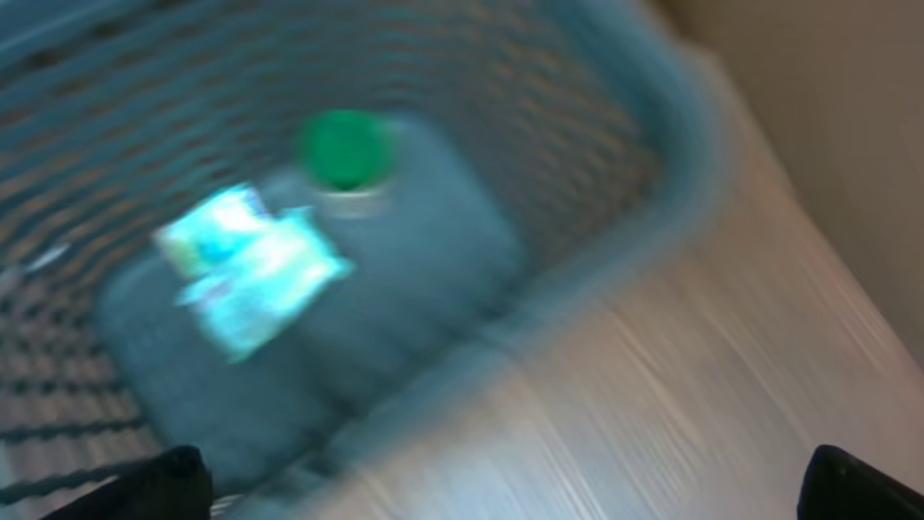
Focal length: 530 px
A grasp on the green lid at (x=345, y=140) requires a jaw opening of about 7 centimeters.
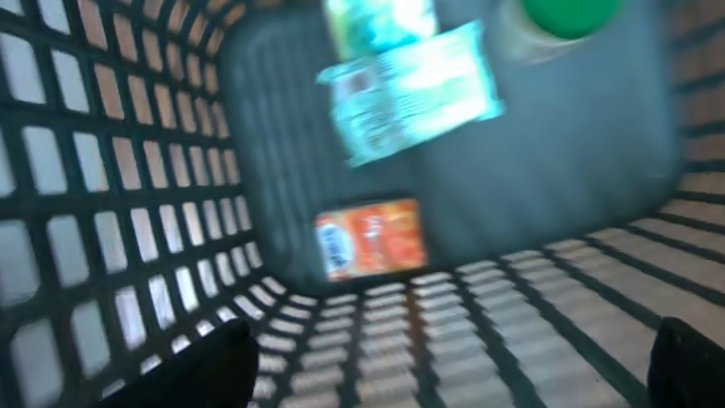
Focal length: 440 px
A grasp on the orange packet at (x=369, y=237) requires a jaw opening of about 5 centimeters.
